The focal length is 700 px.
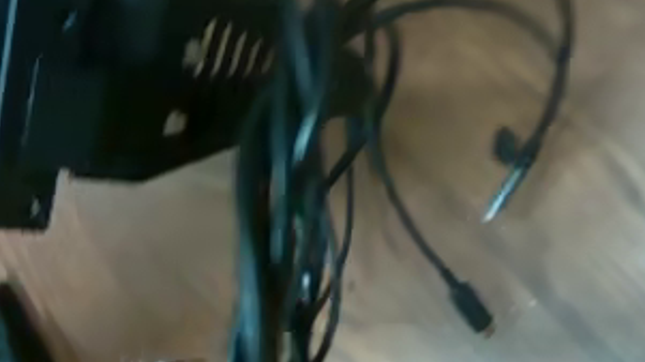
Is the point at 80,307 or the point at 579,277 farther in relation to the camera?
the point at 80,307

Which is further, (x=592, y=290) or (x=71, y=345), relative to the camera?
(x=71, y=345)

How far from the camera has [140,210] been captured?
1.647 ft

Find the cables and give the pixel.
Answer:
(290, 232)

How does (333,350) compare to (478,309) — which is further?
(333,350)

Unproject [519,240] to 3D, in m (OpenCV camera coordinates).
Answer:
(0.100, 0.031, 0.344)

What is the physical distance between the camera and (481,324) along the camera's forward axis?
0.350 m

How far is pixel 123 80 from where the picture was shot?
0.555 ft

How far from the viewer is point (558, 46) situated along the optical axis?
34.2 cm

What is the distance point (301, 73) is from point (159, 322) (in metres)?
0.350

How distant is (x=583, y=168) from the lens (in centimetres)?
32.9

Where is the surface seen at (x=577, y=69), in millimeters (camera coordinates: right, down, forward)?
(129, -56, 335)

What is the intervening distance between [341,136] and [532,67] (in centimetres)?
12.0

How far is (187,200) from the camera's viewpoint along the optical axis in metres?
0.478

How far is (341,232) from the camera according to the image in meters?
0.406

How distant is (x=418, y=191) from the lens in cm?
38.0

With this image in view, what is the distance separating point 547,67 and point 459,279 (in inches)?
4.70

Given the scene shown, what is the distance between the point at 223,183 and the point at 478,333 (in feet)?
0.640
